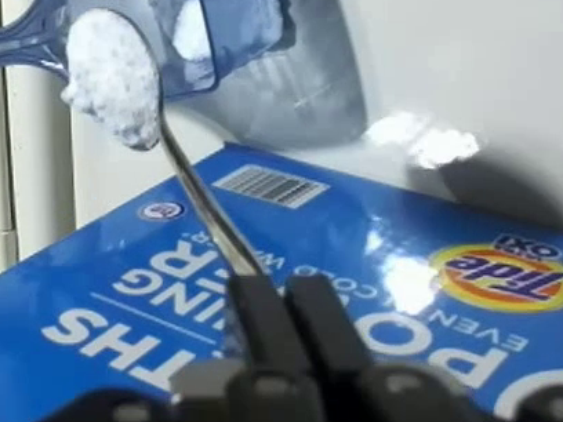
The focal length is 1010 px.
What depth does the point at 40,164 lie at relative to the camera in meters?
0.54

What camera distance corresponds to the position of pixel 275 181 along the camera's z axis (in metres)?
0.42

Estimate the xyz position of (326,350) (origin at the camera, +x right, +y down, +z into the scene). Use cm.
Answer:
(0.6, 1.9, 14.3)

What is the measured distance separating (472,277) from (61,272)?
0.453 ft

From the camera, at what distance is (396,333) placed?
0.32 m

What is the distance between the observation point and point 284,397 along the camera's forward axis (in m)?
0.13

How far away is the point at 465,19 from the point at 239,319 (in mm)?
253

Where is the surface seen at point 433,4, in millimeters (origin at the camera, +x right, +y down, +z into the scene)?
(54, -76, 388)

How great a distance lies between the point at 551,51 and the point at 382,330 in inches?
4.82

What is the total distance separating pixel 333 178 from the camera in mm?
425

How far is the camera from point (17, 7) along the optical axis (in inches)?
19.70

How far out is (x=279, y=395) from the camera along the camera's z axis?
127 millimetres

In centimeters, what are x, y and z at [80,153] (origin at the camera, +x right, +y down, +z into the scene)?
(-10.5, -3.0, 52.2)

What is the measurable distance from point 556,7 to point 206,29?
0.12 metres

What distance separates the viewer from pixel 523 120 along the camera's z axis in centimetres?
38.6

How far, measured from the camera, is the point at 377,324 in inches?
12.66

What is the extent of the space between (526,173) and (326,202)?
0.239ft
